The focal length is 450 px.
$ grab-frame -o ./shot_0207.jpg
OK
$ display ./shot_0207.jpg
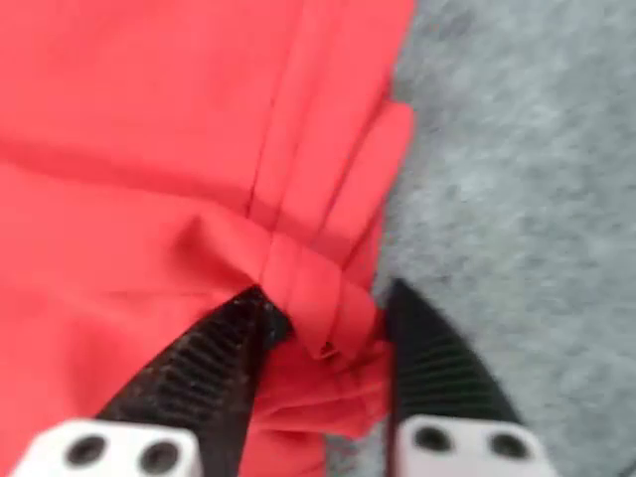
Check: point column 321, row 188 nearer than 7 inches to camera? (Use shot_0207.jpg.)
Yes.
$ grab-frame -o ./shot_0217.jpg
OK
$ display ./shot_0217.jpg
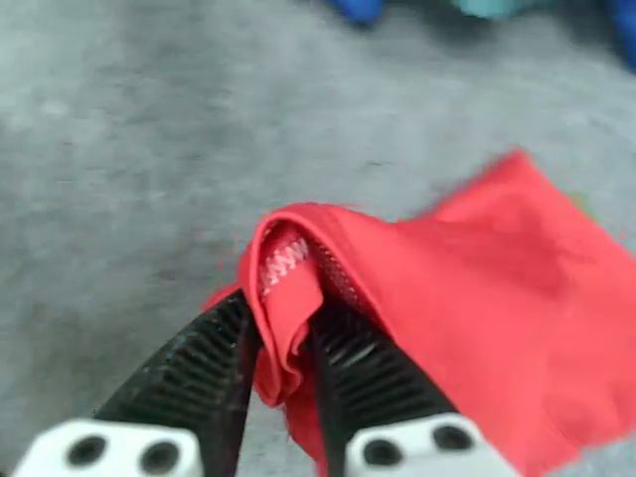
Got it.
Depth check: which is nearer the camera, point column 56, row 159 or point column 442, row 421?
Point column 442, row 421.
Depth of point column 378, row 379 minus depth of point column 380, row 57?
-3.9 inches.
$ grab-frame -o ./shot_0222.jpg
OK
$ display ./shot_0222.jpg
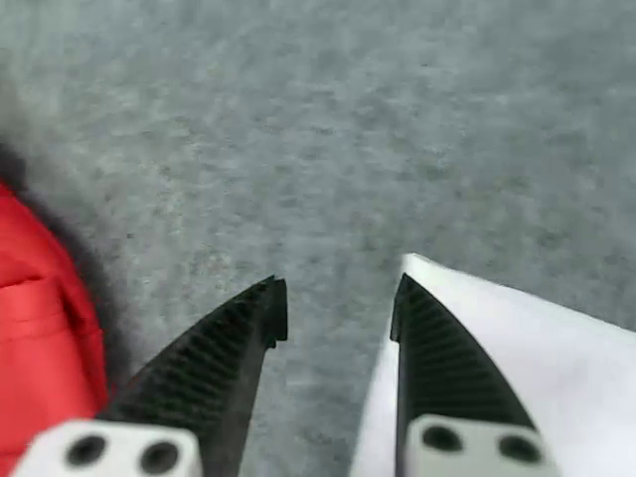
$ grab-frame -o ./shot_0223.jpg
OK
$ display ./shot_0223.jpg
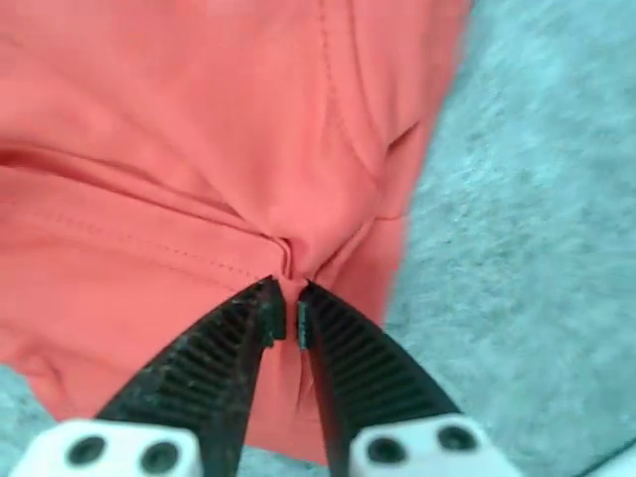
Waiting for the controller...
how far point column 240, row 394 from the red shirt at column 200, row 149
2.6 inches.
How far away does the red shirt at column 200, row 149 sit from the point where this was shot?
5.0 inches.
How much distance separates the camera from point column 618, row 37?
4.9 inches.
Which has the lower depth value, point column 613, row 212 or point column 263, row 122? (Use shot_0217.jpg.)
Point column 263, row 122.
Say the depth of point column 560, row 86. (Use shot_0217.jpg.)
8.1 inches.
